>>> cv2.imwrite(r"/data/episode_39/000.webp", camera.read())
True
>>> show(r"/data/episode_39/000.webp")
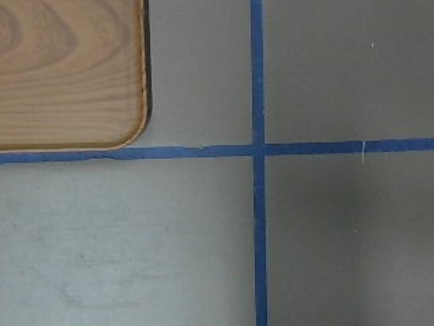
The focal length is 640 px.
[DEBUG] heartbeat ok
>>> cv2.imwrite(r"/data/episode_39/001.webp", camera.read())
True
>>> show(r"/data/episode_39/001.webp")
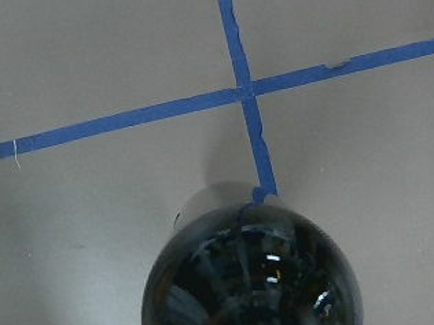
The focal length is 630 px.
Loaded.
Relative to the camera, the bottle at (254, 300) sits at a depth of 7.0 inches.
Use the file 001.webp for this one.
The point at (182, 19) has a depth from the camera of 16.1 inches.
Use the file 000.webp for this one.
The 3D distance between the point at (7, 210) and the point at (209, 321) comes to 7.8 inches.
